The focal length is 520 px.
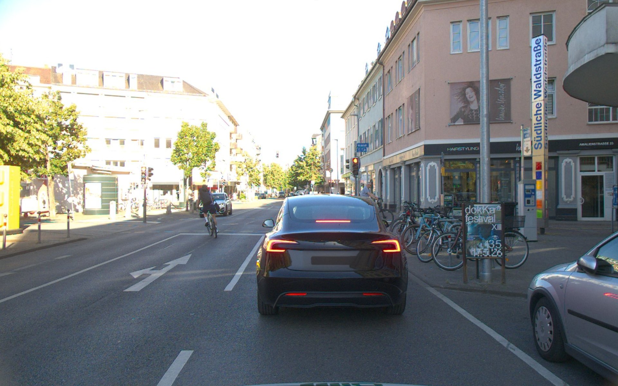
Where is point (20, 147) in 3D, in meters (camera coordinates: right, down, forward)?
(-11.48, -1.58, 20.35)

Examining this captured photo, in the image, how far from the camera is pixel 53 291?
8426 mm

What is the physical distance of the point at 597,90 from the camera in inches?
485

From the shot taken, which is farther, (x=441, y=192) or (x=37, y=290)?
(x=441, y=192)

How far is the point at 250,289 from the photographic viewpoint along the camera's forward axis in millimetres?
8201

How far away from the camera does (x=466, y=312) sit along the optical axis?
655cm

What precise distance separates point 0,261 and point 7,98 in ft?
28.8

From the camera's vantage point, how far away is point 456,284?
27.6 ft

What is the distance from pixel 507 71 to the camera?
2615 cm

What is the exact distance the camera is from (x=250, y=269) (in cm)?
1019

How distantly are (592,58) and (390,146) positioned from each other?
2797 centimetres

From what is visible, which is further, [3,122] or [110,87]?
[110,87]

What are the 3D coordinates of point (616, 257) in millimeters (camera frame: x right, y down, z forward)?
(2307, 492, 3964)

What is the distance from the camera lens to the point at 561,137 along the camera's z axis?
82.9 ft

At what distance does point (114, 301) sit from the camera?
23.9 feet

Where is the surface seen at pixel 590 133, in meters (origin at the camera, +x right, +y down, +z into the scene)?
(13.24, -2.61, 24.94)

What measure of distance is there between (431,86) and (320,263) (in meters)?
23.3

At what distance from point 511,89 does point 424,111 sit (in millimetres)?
4374

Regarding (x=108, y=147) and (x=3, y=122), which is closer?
(x=3, y=122)

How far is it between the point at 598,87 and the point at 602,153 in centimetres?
1474

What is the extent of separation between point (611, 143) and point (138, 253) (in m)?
21.9

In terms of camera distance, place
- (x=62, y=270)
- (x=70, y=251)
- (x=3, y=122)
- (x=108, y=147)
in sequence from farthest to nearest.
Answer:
(x=108, y=147) → (x=3, y=122) → (x=70, y=251) → (x=62, y=270)

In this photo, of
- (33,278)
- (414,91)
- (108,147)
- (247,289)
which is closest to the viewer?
(247,289)
